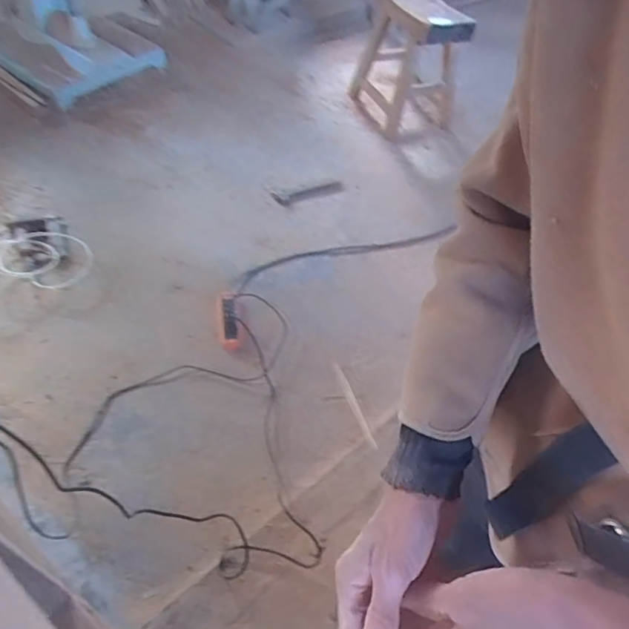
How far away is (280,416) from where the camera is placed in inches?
53.78

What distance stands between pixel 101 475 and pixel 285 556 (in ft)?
1.607

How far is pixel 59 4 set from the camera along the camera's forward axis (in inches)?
88.60

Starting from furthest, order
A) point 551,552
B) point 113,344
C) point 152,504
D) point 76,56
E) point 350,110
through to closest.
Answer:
point 350,110 > point 76,56 > point 113,344 > point 152,504 > point 551,552

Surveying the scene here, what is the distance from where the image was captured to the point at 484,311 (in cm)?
35.9

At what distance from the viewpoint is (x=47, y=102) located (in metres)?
2.232

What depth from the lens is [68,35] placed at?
90.00 inches

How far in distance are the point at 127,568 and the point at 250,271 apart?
96.9 centimetres

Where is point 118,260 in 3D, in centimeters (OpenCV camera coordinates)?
(-65.7, -18.0, 167.1)

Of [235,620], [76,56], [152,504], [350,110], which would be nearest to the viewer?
[235,620]

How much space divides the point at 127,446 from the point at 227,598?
0.447m

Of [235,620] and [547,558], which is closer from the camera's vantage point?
[547,558]

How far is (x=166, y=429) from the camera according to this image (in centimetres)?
132.2

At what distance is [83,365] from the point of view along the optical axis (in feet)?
4.613

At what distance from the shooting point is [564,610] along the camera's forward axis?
0.273 metres

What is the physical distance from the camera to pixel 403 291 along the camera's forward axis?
1.698m

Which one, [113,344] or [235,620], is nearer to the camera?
[235,620]

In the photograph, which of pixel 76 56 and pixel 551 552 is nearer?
pixel 551 552

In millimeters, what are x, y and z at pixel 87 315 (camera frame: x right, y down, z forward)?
(-711, 3, 1564)

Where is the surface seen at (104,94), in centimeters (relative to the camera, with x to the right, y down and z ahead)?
(-100.6, -105.2, 238.5)

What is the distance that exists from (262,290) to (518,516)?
50.96 inches

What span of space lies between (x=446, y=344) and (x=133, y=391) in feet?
3.901

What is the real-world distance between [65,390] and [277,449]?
60.8cm
